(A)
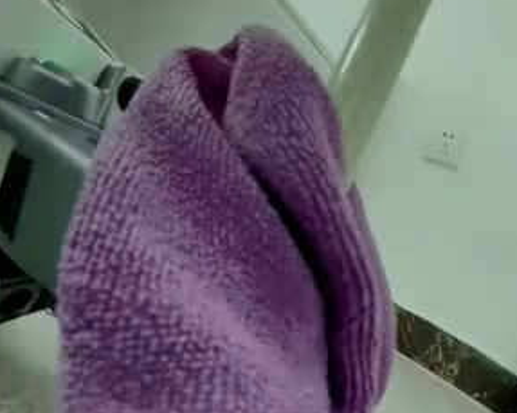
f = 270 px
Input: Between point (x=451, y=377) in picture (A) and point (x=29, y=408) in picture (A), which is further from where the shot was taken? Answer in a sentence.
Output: Checking point (x=29, y=408) in picture (A) against point (x=451, y=377) in picture (A), the farther from the camera turns out to be point (x=451, y=377) in picture (A).
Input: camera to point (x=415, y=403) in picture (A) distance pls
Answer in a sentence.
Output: Relative to the camera, point (x=415, y=403) in picture (A) sits at a depth of 35 centimeters.
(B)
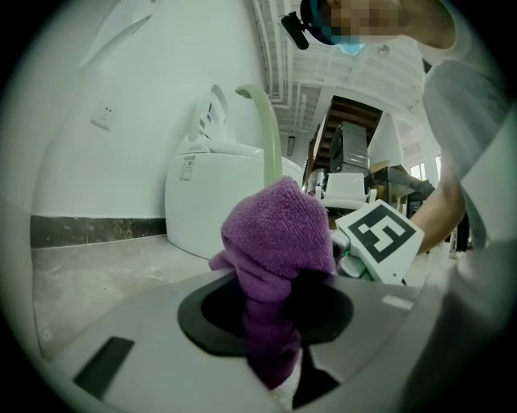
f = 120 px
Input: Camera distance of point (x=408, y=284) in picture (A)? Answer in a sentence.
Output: Point (x=408, y=284) in picture (A) lies at roughly 57 centimeters from the camera.
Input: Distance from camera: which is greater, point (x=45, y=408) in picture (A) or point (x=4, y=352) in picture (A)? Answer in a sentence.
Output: Between point (x=45, y=408) in picture (A) and point (x=4, y=352) in picture (A), the greater distance from the camera belongs to point (x=4, y=352) in picture (A).
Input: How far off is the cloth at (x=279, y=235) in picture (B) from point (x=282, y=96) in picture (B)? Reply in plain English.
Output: Straight-line distance, point (x=282, y=96) in picture (B) to the cloth at (x=279, y=235) in picture (B): 304 centimeters.
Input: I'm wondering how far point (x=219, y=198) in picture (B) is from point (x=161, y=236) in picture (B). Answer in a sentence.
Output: The real-world distance between point (x=161, y=236) in picture (B) and point (x=219, y=198) in picture (B) is approximately 44 centimeters.
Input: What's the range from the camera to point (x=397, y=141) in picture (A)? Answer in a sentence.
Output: The camera sees point (x=397, y=141) in picture (A) at a depth of 65 centimeters.
